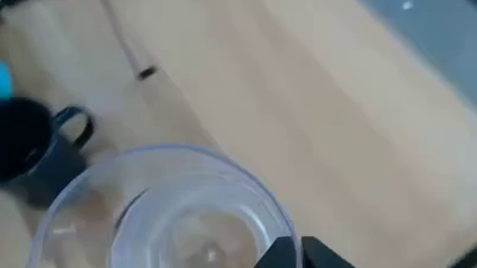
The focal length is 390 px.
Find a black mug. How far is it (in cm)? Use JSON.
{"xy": [14, 153], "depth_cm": 43.8}
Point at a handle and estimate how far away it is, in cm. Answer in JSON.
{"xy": [72, 110], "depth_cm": 42.2}
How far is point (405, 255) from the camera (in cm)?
27.7
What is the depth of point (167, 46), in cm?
35.1
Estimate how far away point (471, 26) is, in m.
1.645
